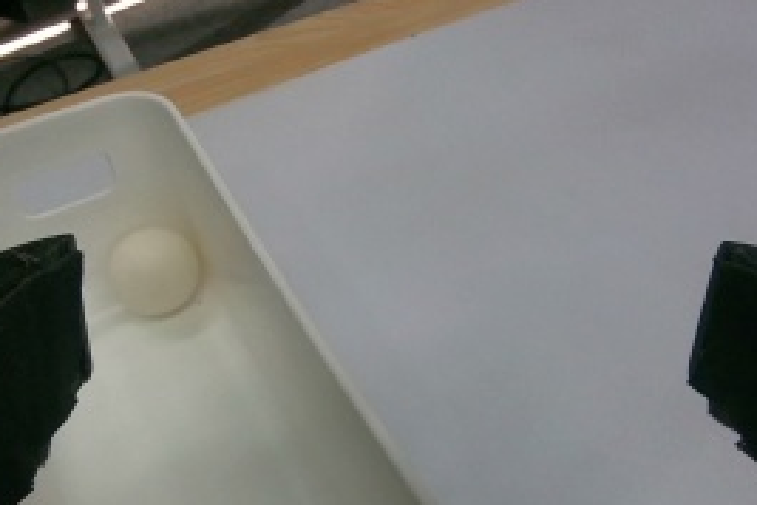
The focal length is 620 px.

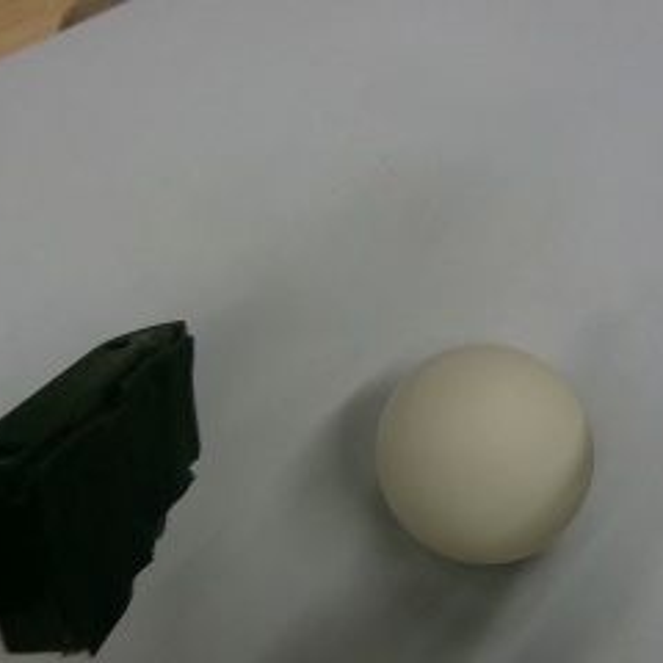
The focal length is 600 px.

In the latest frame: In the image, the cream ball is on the right.
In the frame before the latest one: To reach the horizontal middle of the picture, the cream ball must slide right.
